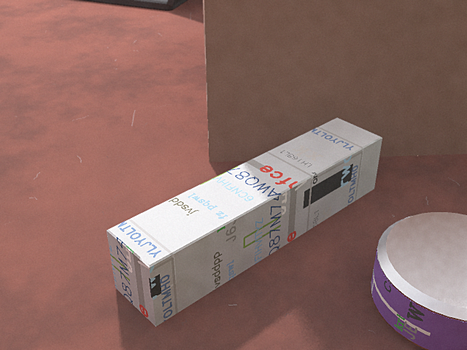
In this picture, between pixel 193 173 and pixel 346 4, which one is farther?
pixel 193 173

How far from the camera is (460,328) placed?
275mm

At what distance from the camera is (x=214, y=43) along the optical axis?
397 mm

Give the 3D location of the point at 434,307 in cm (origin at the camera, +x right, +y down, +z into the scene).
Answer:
(9.6, 6.4, 27.7)

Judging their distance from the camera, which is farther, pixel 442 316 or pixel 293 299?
pixel 293 299

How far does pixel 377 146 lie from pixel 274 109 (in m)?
0.081

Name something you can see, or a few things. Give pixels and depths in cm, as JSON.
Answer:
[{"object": "box", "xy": [239, 217], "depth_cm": 32.0}]

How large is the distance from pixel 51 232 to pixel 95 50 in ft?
1.065

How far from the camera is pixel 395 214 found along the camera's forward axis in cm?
39.3

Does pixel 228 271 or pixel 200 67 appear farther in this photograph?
pixel 200 67

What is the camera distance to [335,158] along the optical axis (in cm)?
37.0

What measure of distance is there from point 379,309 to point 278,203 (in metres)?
0.081

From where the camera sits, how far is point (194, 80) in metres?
0.579

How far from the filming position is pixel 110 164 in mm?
447

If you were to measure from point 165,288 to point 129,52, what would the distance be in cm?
40.0

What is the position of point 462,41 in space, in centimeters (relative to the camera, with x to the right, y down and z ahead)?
(16.1, -9.4, 40.7)

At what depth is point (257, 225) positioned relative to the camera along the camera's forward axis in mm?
335

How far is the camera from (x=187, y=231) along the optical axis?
0.308 m
